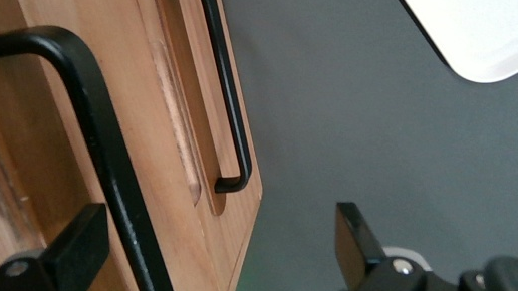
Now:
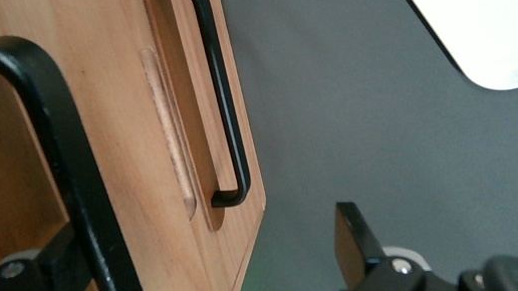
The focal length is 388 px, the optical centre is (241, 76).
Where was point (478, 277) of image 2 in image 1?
on the gripper
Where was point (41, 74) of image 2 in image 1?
[79, 59]
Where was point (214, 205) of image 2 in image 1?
[217, 190]
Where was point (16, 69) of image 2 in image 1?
[59, 54]
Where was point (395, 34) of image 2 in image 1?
[386, 30]
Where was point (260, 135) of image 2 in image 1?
[257, 127]
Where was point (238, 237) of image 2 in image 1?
[237, 223]
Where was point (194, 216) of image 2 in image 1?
[199, 200]
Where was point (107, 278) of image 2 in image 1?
[134, 241]
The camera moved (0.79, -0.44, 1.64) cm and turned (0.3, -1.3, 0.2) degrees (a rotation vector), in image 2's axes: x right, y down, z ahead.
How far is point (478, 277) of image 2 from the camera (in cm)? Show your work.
In image 1: it moves with the camera, so can't triangulate
Depth by eye ≈ 9.0 cm
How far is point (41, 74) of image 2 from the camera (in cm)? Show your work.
In image 1: (79, 59)
Lens distortion: small
Without the rotation = (79, 59) rotated by (-0.3, 1.3, -0.2) degrees = (89, 62)
Parallax in x = 89 - 41 = 48 px
Pixels from centre = 89 - 241 = -152 px
Depth = (focal length × move right - pixels from centre × move ahead) / parallax = (388 × 0.79 - (-152) × 1.64) / 48 = (306.52 - (-249.28)) / 48 = 555.8 / 48 = 11.6 cm
